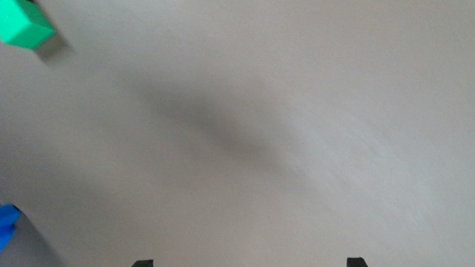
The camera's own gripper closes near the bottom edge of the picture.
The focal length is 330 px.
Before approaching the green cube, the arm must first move 23 cm left and 16 cm up.
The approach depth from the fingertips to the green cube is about 18 cm.
